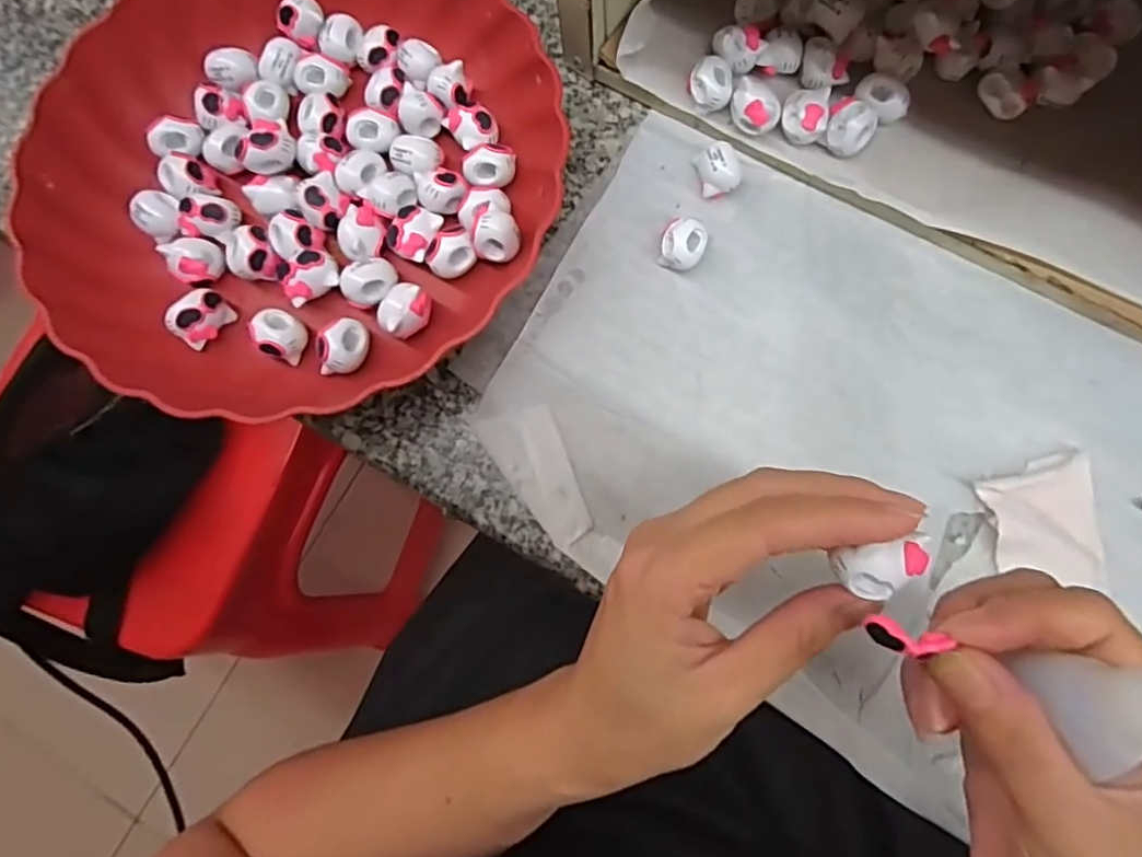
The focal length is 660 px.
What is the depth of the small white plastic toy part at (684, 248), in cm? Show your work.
Endpoints: (683, 217), (683, 272)
Physical span ~ 2.7 cm
Span in pixels = 272 - 217 = 55 px
Distance from the camera = focal length * physical span / span in pixels = 660 * 2.7 / 55 = 32.4 cm
